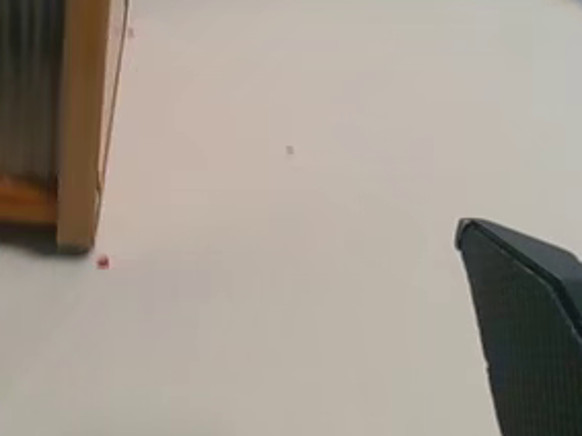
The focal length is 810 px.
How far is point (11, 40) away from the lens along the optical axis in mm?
177

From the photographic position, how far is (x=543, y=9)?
42.9 cm

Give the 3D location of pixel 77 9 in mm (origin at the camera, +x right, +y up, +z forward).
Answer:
(-47, 46, 173)

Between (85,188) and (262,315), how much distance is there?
5.4 centimetres

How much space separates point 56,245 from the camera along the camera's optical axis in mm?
206

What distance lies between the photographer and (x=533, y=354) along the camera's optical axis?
0.094m

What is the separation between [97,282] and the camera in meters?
0.198

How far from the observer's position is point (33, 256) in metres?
0.201

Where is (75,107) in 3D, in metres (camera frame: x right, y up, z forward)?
(-0.051, 0.026, 0.185)

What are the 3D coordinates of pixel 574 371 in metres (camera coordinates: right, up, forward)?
(0.027, -0.015, 0.084)

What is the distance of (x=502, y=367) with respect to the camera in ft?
0.336

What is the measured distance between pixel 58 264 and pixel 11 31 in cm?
6.0

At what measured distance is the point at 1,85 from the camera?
18.3 centimetres

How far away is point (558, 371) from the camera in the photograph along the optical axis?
88 millimetres
